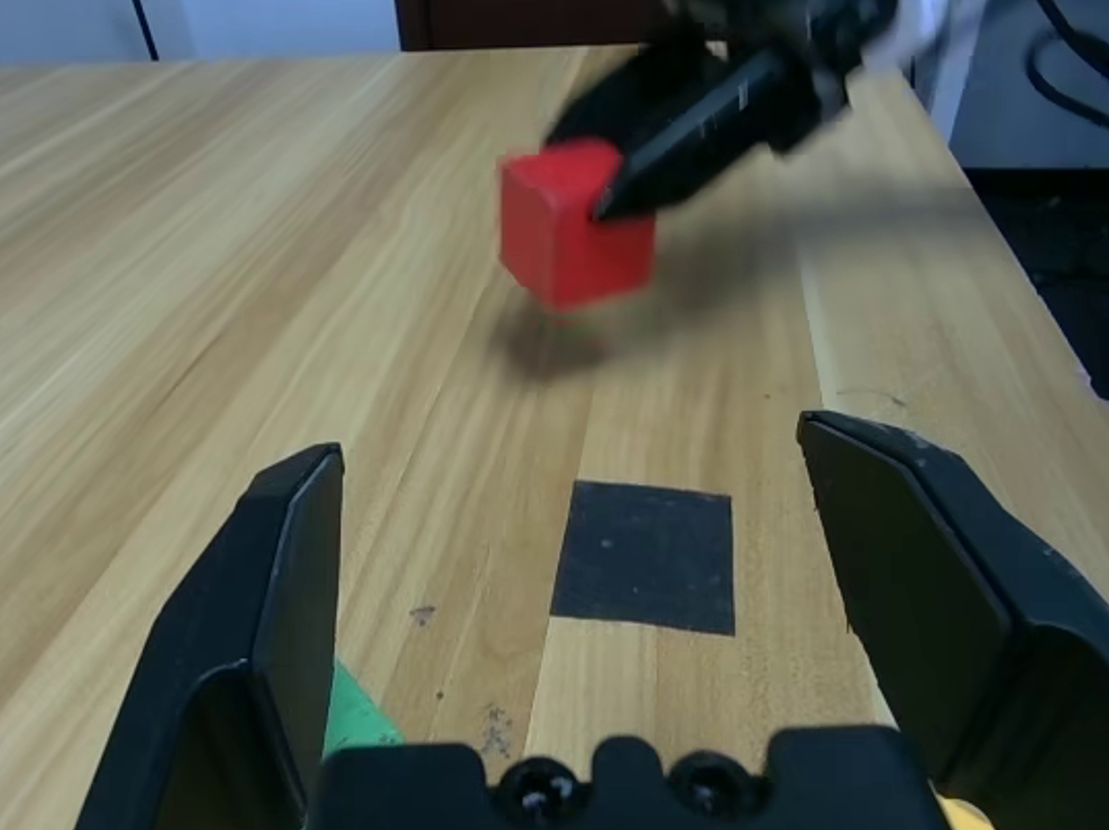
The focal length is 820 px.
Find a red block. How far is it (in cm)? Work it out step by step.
Position in the image: (571, 259)
Edge pixels: (551, 147), (594, 300)
Size in pixels = √((594 - 551)² + (300 - 147)²) = 159 px
Actual size ≈ 5.6 cm
Distance from the camera = focal length × actual size / size in pixels = 820 × 5.6 / 159 = 28.9 cm
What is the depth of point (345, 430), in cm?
29.8
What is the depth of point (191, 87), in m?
0.654
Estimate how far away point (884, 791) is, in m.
0.058
